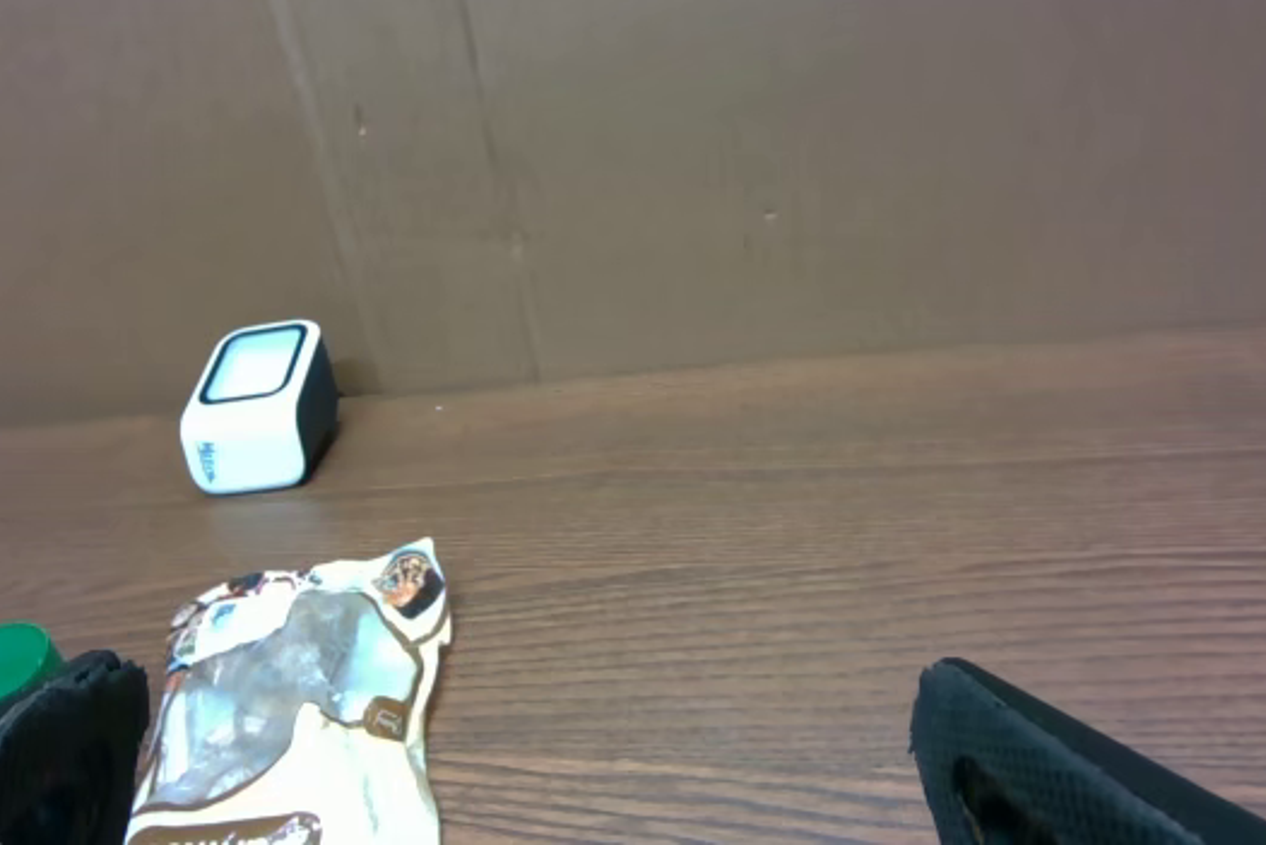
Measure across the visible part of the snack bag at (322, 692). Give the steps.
Real span ≈ 12.6 cm
Edges: (164, 692), (429, 692)
Span in pixels = 429 − 164 = 265 px
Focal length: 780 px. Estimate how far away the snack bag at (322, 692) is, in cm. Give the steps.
Distance = focal length × real span ÷ span in pixels = 780 × 12.6 ÷ 265 = 37.1 cm
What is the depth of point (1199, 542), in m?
0.352
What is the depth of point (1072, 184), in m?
0.517
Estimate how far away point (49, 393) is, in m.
0.814
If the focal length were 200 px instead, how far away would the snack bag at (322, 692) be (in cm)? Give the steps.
Distance = focal length × real span ÷ span in pixels = 200 × 12.6 ÷ 265 = 9.5 cm
